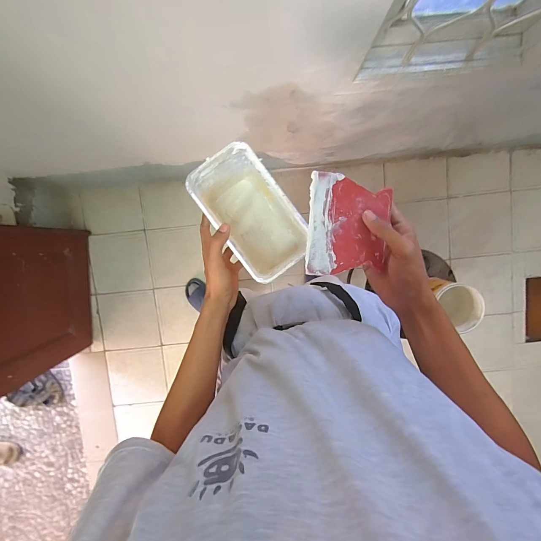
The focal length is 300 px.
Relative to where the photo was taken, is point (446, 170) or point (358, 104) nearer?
point (358, 104)

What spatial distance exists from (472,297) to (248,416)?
95.7 cm

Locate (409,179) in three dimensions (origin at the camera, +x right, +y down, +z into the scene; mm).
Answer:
(689, -447, 1491)

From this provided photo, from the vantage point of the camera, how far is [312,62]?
24.88 inches

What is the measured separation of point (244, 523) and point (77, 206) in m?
1.703

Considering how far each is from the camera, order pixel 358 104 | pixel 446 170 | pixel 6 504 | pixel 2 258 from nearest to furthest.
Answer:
pixel 358 104
pixel 2 258
pixel 446 170
pixel 6 504

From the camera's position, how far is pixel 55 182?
141.4 centimetres

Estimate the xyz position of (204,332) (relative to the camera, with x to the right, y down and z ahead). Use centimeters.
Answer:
(-9.9, 9.3, 45.2)

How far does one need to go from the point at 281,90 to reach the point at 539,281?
1.632m

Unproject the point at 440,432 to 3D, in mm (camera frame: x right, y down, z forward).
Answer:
(141, 134, 249)

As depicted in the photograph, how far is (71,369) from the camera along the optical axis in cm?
162.7

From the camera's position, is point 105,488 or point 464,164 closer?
point 105,488

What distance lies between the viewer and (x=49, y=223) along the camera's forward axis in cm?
141.0

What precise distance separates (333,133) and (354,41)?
51.9cm

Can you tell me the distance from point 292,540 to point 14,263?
1.365m

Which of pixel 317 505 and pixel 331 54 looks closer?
pixel 317 505

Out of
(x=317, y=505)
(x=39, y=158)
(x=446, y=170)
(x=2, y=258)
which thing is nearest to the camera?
(x=317, y=505)

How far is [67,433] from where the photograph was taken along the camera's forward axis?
1718 mm

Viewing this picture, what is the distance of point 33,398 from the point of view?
1.634m

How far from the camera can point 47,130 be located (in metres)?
1.324

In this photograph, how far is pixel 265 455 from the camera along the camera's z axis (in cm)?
23.0

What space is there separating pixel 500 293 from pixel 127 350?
6.444 ft

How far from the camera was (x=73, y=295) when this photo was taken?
1.418 metres
